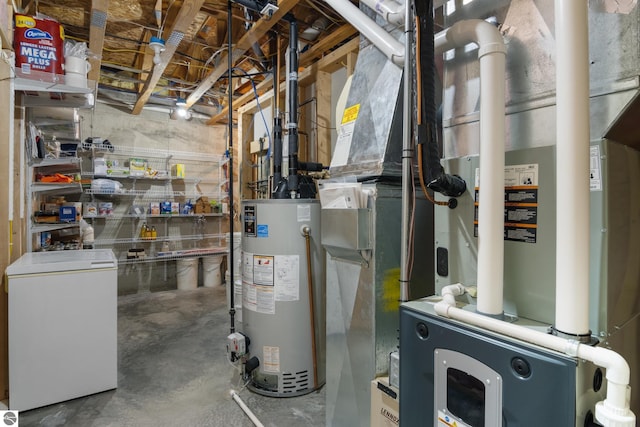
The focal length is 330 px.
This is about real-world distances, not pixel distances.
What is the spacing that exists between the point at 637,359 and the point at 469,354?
63cm

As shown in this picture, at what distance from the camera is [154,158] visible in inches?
189

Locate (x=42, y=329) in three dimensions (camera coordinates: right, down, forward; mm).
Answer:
(-1709, 714, 2031)

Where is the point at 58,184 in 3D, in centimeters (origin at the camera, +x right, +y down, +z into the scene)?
(-217, -24, 274)

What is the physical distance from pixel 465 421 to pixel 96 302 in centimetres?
229

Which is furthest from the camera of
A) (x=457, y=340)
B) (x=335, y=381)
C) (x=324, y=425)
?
(x=324, y=425)

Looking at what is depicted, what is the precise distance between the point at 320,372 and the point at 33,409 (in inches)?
69.7

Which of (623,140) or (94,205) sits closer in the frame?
(623,140)

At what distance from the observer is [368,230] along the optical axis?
52.9 inches

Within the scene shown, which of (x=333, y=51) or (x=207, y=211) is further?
(x=207, y=211)

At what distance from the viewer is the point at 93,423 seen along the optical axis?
6.17 ft

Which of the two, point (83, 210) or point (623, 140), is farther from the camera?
point (83, 210)

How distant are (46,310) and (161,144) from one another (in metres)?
3.30

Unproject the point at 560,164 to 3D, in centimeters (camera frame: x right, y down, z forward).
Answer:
(52, -11, 71)

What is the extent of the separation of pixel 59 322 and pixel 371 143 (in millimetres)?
2205

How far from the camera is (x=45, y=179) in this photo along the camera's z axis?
9.22ft

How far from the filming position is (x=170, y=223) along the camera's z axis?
4.91 meters

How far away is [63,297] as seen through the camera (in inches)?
82.1

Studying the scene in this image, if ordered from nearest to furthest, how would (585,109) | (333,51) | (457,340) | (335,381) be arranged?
(585,109)
(457,340)
(335,381)
(333,51)

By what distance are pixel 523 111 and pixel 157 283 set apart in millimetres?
5023

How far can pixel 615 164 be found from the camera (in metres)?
0.78

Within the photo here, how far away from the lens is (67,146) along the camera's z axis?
3.37 metres

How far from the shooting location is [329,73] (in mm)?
2984
